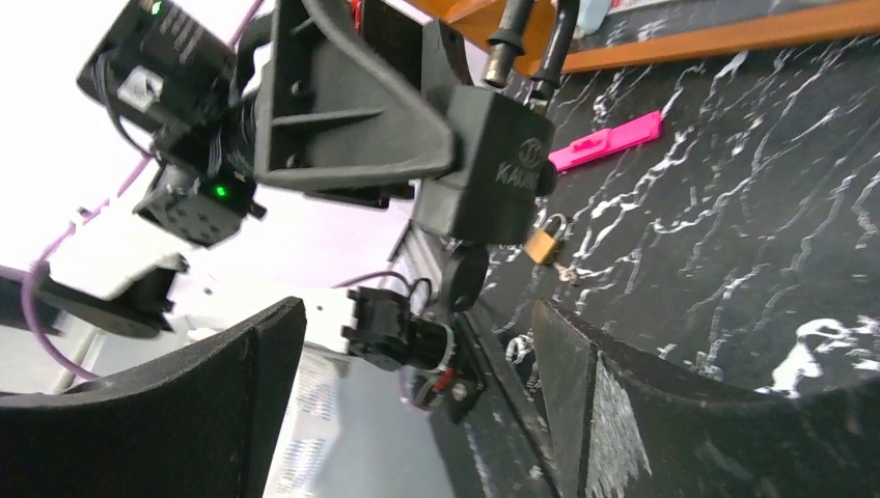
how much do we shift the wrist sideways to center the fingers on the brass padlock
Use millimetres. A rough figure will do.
Probably 121 mm to the right.

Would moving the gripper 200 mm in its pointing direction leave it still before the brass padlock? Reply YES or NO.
YES

